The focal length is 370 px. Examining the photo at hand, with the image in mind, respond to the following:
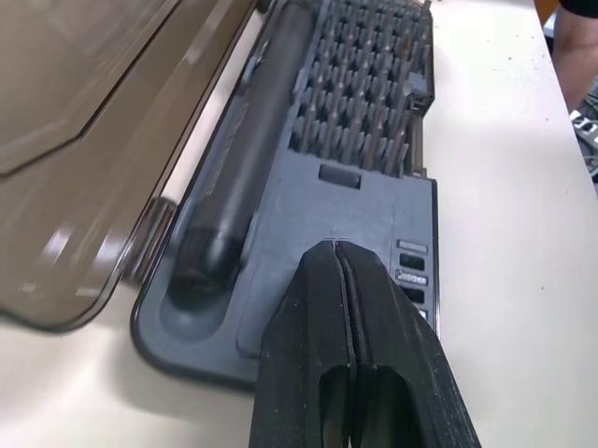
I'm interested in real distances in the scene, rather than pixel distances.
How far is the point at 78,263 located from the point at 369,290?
3.27 inches

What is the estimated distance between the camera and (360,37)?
16.6cm

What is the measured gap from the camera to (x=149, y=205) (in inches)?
4.51

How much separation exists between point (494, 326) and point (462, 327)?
11 mm

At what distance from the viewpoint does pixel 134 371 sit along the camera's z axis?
0.321 ft

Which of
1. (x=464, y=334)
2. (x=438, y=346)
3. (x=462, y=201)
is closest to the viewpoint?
(x=438, y=346)

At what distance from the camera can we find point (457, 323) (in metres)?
0.12

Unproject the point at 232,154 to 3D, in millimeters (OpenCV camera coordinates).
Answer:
(-21, -22, 115)

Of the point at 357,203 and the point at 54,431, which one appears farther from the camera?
the point at 357,203

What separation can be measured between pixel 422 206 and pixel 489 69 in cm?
12.3

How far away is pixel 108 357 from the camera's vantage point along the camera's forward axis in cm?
9.9

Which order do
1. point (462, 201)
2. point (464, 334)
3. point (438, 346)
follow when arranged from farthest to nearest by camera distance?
point (462, 201)
point (464, 334)
point (438, 346)

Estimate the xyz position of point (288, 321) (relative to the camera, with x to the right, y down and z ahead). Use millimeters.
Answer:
(-2, 17, 66)

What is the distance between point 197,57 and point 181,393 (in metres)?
0.13

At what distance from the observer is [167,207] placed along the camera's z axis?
0.11 meters

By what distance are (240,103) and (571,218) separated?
139 mm

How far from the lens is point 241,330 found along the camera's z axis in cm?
9.6

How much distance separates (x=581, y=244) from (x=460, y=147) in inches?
2.37

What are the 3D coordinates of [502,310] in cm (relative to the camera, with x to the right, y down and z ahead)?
(6.7, 2.8, 12.2)

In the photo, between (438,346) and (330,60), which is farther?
(330,60)

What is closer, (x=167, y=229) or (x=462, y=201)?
(x=167, y=229)

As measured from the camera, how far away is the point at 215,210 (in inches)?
4.06

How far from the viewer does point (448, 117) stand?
0.17m
